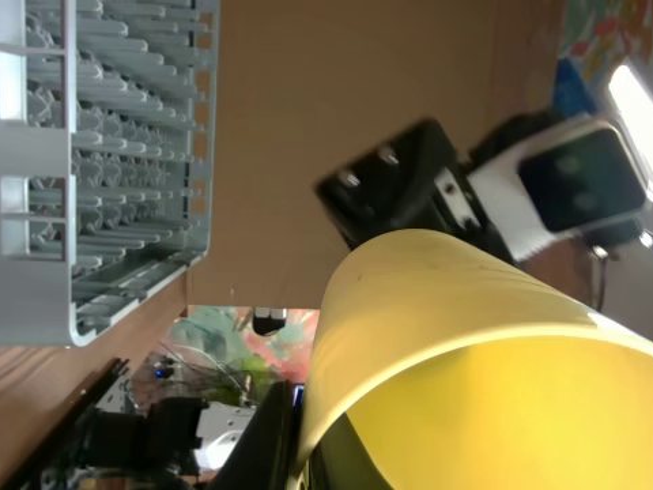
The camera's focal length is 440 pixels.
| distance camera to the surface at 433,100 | 38.3 inches |
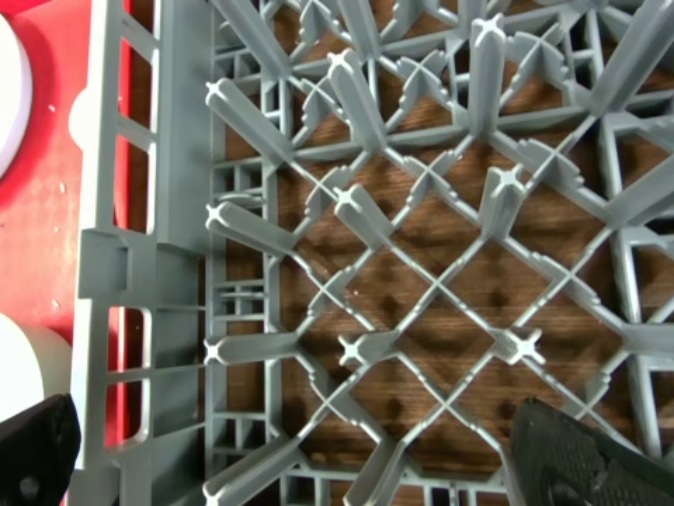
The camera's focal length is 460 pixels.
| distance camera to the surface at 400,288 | 9.5 inches |
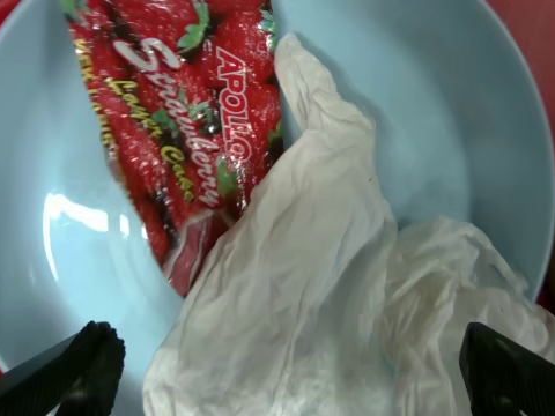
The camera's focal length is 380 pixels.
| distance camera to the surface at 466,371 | 3.6 inches |
